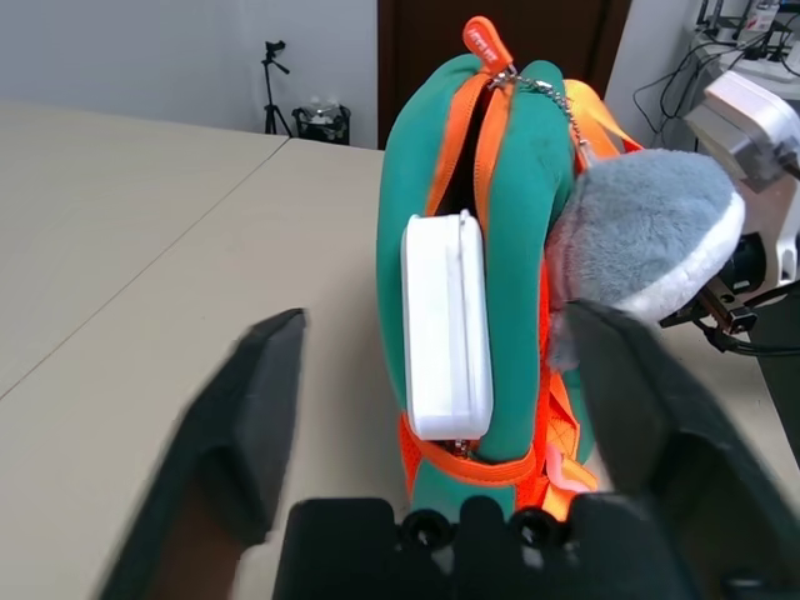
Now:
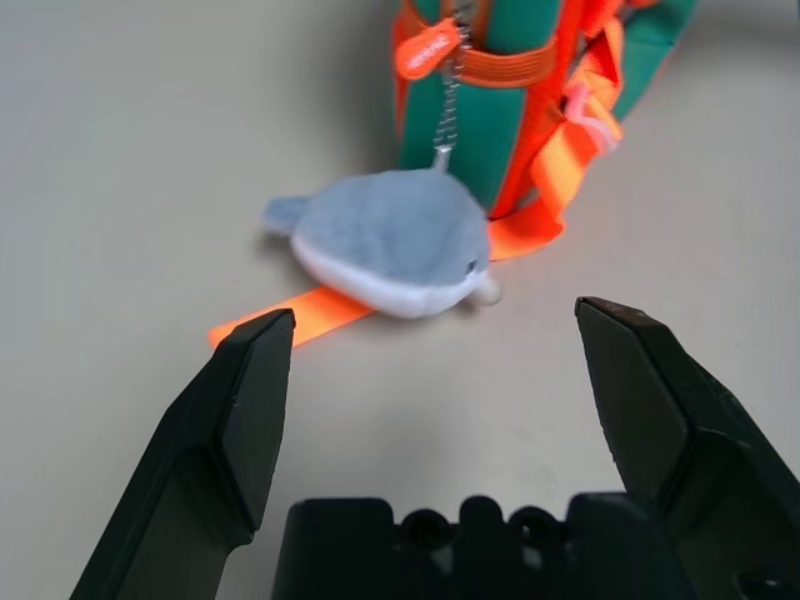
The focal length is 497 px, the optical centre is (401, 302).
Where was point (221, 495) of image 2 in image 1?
on the gripper
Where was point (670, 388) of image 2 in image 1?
on the gripper
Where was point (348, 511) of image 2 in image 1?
on the gripper
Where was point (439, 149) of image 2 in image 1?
hidden
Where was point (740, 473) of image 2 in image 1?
on the gripper
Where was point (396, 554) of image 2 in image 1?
on the gripper
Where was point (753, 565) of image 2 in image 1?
on the gripper
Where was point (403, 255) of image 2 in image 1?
out of view
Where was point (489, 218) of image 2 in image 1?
hidden
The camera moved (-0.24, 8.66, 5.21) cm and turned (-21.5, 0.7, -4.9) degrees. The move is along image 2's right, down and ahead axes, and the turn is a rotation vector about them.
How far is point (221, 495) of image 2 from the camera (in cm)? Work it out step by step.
Same point in image 1: it moves with the camera, so can't triangulate
Estimated depth ~ 8.2 cm
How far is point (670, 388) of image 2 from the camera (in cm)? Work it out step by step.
Same point in image 1: it moves with the camera, so can't triangulate
Estimated depth ~ 8.2 cm
